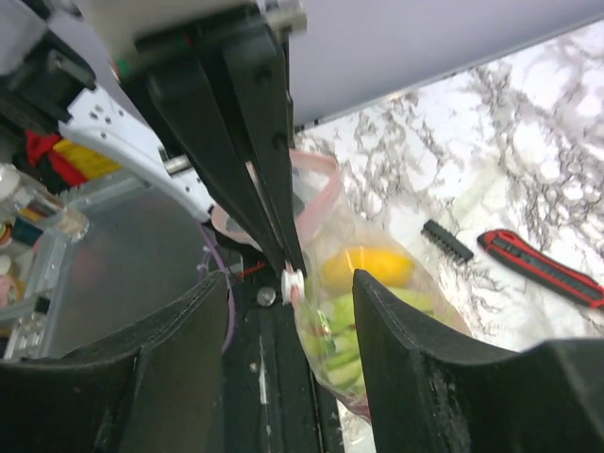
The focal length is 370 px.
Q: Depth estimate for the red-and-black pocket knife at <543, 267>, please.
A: 43.0 cm
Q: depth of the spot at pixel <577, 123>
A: 52.5 cm
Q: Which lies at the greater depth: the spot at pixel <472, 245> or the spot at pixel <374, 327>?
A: The spot at pixel <472, 245>
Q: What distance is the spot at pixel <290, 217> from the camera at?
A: 18.7 cm
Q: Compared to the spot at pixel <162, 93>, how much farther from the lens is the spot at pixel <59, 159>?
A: 159.7 cm
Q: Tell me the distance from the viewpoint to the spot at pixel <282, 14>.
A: 14.8 cm
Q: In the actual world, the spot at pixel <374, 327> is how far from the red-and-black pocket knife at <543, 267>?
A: 42.4 cm
